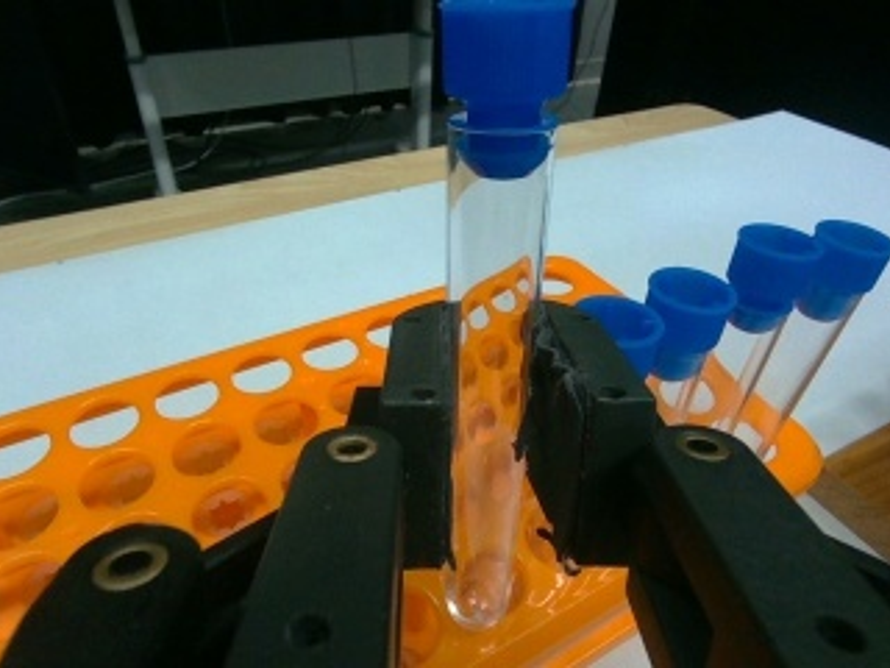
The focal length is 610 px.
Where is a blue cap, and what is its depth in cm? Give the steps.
Position in the image: (691, 296)
Edges: (691, 271), (691, 374)
Size in pixels = 374 - 271 = 103 px
True size ~ 2.1 cm
Depth = focal length * true size / size in pixels = 610 * 2.1 / 103 = 12.4 cm
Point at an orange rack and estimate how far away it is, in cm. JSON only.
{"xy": [165, 449], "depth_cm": 16.3}
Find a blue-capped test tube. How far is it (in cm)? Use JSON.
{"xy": [504, 34], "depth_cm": 5.9}
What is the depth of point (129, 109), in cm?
188.8
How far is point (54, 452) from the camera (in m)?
0.160
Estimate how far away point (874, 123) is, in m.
0.970
